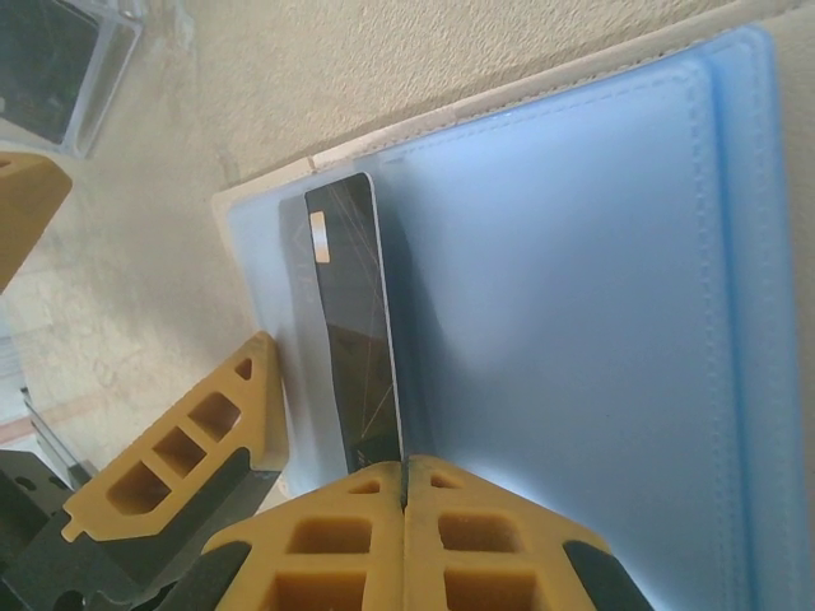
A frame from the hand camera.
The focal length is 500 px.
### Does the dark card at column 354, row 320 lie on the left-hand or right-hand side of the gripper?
left

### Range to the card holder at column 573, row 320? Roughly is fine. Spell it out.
three inches

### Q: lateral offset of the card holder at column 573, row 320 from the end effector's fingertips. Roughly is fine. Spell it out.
one inch right

